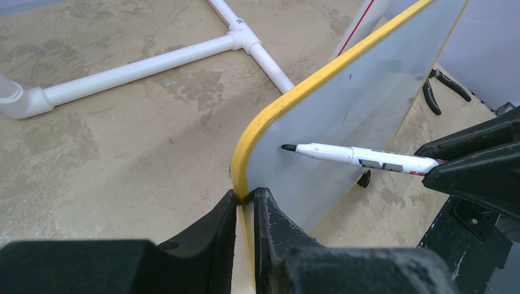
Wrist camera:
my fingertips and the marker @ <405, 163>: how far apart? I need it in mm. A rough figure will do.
84 mm

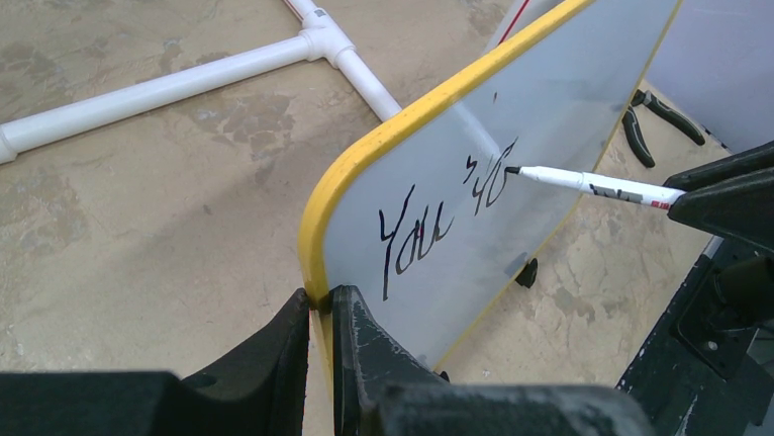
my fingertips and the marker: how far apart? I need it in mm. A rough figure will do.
156 mm

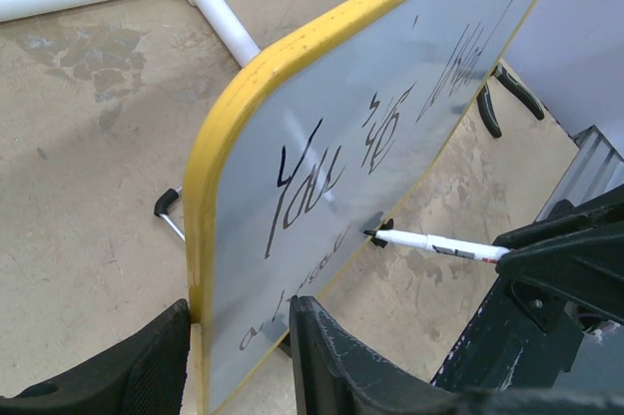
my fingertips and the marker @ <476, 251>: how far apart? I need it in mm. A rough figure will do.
160 mm

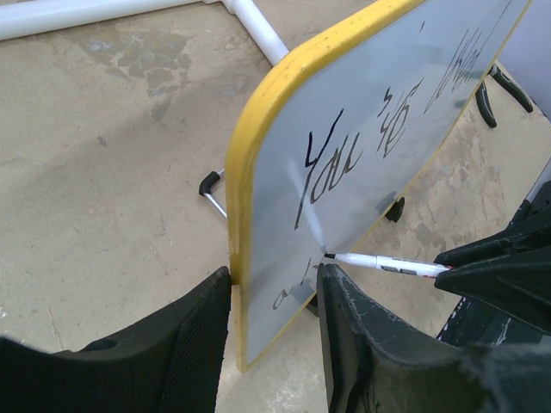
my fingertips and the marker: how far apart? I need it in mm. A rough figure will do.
131 mm

